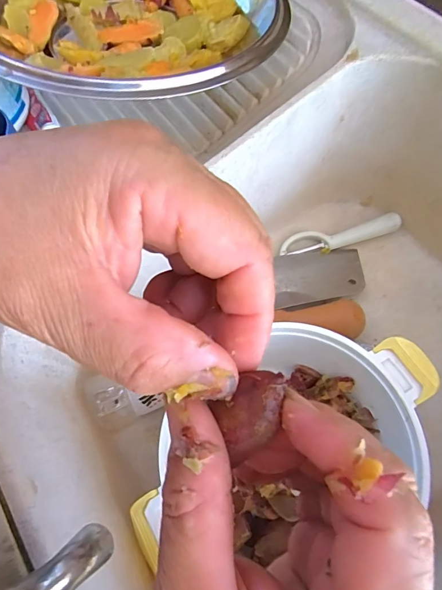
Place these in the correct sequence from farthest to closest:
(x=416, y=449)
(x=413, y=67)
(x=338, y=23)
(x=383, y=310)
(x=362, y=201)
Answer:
(x=362, y=201) → (x=383, y=310) → (x=338, y=23) → (x=413, y=67) → (x=416, y=449)

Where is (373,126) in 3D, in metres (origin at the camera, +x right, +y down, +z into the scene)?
(0.169, -0.187, 0.433)

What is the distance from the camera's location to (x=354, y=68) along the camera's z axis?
1.222 feet

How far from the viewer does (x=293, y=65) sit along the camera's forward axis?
0.411 m

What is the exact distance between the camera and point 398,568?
84 millimetres

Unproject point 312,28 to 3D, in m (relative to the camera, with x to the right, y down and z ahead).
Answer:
(0.098, -0.287, 0.421)

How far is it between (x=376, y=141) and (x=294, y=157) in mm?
105

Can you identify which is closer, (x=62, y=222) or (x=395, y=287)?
(x=62, y=222)

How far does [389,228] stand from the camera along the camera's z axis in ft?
1.618

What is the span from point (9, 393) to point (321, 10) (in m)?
0.477

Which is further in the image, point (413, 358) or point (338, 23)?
point (338, 23)

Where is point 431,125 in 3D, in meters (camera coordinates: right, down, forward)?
(0.225, -0.180, 0.416)

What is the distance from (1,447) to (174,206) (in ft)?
0.715

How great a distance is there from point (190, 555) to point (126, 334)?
2.37 inches

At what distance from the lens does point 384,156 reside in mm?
465

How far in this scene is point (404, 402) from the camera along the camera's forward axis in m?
0.330

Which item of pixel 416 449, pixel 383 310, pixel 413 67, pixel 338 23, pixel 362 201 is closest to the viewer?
pixel 416 449

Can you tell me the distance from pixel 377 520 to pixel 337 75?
0.389m

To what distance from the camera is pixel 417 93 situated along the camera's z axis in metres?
0.390

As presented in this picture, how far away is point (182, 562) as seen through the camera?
10.2cm

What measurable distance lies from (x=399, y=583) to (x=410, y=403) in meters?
0.276

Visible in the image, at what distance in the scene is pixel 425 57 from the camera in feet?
1.182
